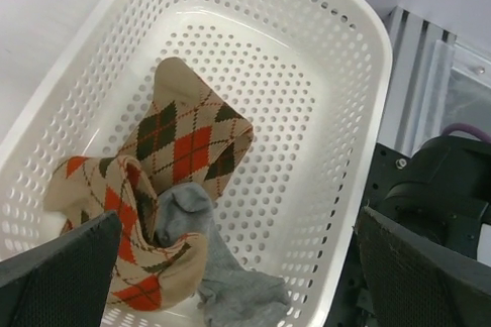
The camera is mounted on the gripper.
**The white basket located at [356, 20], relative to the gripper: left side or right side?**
With respect to the fingers, the white basket located at [356, 20] is located on the right.

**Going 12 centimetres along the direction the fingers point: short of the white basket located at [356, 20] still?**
Yes.

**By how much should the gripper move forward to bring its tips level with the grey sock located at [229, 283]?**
Looking down the gripper's axis, the fingertips are behind the grey sock located at [229, 283] by 4.9 centimetres.

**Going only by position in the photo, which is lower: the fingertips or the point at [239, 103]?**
The fingertips are lower in the photo.

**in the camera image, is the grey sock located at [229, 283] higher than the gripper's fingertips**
No.

